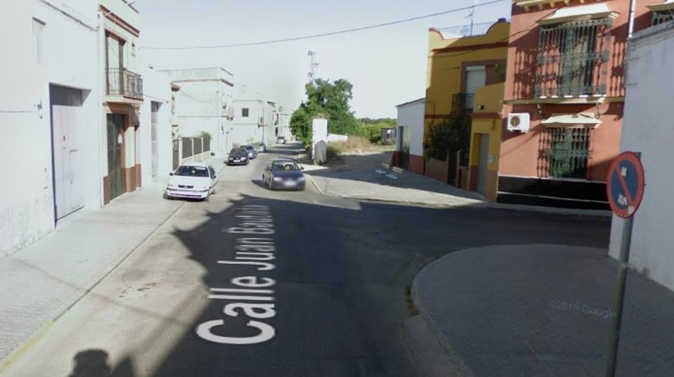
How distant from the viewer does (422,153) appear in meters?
29.1

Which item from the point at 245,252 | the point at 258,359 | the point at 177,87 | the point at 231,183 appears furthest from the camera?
the point at 177,87

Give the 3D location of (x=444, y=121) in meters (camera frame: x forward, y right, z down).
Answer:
(26.31, 5.77, -3.57)

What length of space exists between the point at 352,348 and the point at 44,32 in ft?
32.8

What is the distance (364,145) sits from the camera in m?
54.3

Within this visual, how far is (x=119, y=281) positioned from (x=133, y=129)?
13092 mm

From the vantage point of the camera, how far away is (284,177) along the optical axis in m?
22.1

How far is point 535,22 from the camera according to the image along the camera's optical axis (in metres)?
17.3

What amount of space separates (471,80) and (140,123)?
16347 millimetres

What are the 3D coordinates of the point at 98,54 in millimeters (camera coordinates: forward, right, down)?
(14984, -7268, -4074)

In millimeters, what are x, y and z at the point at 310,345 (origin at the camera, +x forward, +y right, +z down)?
(5699, -310, 1825)

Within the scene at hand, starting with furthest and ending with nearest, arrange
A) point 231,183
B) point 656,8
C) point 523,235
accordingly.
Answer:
point 231,183
point 656,8
point 523,235

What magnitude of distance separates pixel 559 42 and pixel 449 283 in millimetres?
12420

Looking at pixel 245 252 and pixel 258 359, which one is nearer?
pixel 258 359

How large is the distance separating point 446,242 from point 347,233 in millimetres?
2457

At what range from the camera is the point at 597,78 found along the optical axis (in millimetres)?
16453

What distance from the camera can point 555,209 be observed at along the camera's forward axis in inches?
687

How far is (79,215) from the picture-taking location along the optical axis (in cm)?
1364

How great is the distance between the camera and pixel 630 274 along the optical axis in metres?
8.54

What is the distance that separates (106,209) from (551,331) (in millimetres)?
13153

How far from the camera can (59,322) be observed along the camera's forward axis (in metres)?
6.30

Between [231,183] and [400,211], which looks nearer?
[400,211]

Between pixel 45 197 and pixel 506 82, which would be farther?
pixel 506 82
